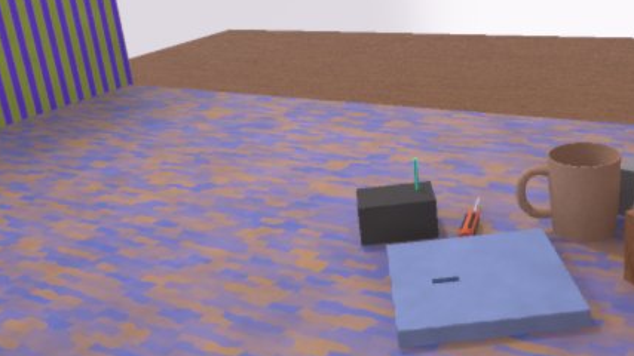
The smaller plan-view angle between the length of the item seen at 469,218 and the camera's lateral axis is 70 degrees.
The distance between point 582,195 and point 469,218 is 123 mm.
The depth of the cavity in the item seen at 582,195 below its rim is 77 mm.
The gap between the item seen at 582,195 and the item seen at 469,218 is 48 mm.
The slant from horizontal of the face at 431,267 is 0 degrees.
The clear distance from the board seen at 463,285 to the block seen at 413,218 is 35 mm.
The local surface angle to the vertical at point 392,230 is 0 degrees.
